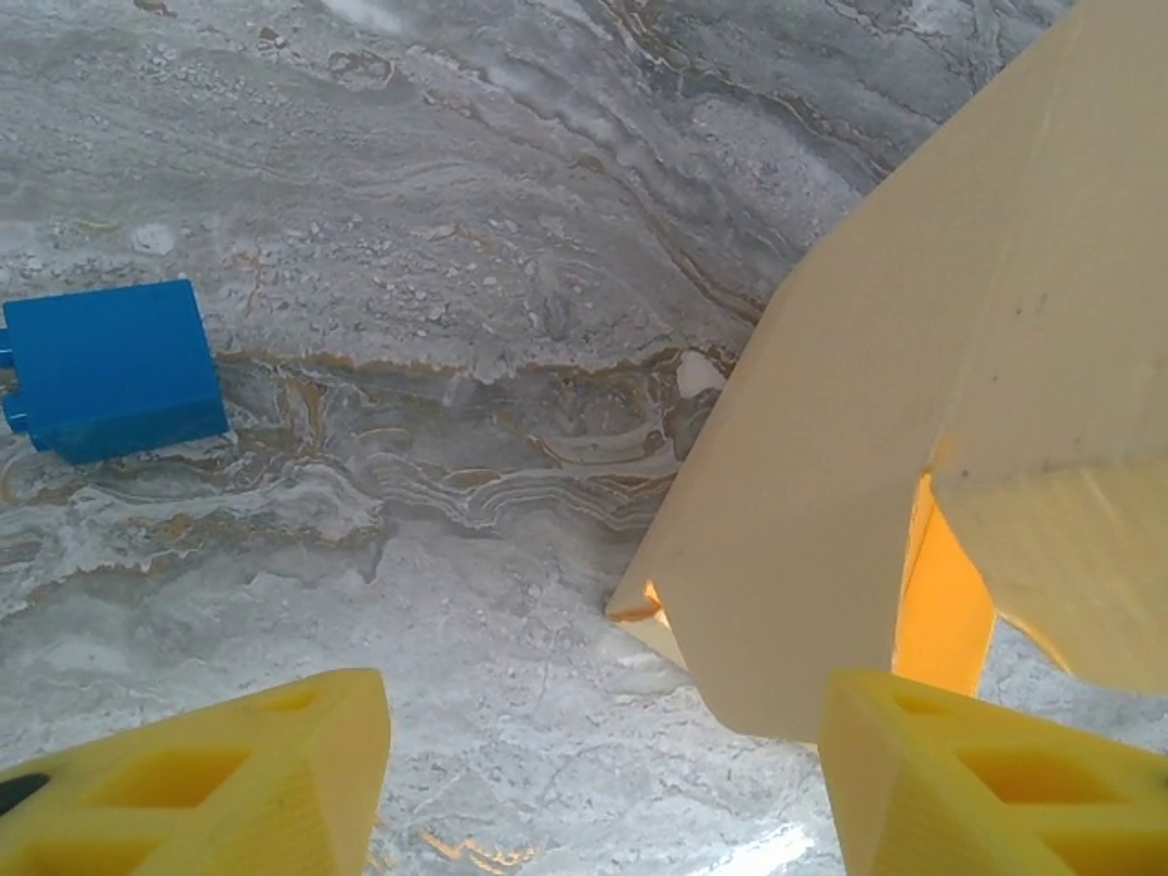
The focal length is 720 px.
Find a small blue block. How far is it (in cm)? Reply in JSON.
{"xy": [115, 369], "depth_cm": 16.4}
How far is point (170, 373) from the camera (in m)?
0.169
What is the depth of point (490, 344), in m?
0.237
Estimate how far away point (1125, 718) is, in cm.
29.7
